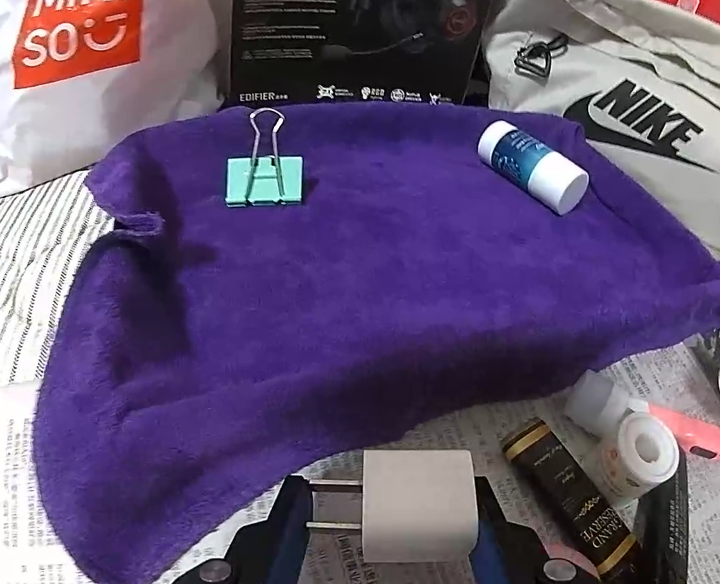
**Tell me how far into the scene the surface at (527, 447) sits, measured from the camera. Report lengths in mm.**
About 139 mm.

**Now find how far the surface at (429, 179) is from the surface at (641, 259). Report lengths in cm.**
About 15.2 cm.

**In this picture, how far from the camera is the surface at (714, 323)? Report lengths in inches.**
About 8.4 in.

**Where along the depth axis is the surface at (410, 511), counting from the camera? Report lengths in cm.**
About 8.9 cm.

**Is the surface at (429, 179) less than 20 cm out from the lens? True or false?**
False.

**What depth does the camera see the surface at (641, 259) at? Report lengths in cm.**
About 25.0 cm.

